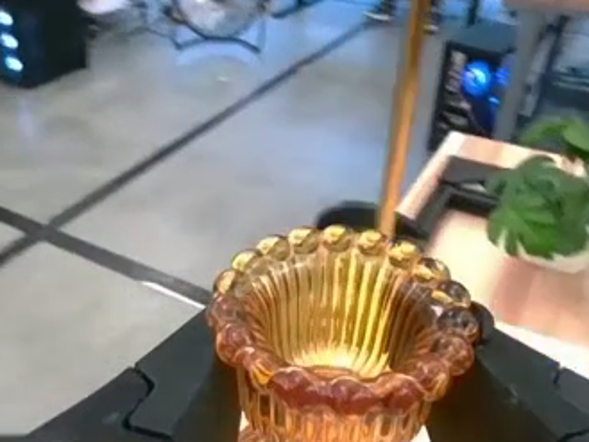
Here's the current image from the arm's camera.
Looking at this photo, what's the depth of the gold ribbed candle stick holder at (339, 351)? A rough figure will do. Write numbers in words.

eleven centimetres

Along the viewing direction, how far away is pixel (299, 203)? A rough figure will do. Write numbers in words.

two hundred twenty-six centimetres

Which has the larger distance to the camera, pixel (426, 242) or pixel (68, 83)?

pixel (68, 83)

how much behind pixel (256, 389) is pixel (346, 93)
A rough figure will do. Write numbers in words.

three hundred eleven centimetres

